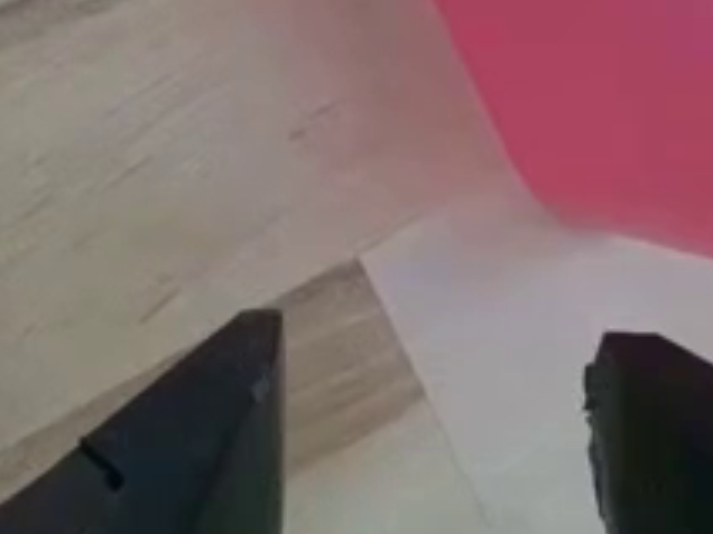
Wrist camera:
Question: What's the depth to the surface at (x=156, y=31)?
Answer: 14.0 centimetres

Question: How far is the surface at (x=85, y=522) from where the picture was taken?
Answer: 6.5 centimetres

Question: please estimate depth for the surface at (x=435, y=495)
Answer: 15.4 centimetres

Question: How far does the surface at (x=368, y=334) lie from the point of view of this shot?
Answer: 15.0 centimetres

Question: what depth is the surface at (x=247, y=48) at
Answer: 14.4 centimetres

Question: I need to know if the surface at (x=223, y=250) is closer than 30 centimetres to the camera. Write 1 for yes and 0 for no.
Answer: 1

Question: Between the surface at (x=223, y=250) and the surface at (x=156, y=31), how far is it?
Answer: 3.0 centimetres

